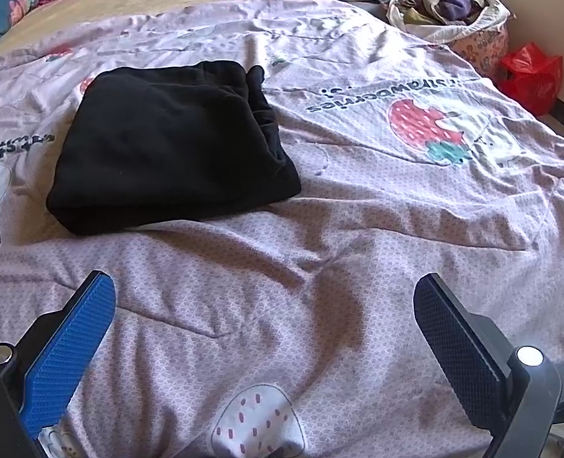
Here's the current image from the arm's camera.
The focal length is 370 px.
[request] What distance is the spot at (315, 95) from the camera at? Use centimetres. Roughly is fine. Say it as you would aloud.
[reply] forty-four centimetres
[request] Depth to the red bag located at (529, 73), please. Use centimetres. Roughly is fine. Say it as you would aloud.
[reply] one hundred seventeen centimetres
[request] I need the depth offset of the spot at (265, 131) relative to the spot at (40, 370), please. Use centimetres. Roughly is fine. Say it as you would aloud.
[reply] twenty-four centimetres
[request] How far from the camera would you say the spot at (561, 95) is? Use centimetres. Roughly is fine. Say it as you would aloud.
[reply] one hundred twenty-three centimetres
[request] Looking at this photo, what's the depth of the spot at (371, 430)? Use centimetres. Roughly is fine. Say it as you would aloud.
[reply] nineteen centimetres
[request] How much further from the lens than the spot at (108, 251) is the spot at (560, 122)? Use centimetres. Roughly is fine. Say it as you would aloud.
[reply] one hundred five centimetres
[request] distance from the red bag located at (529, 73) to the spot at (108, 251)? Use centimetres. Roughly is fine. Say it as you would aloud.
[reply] one hundred fifty-nine centimetres
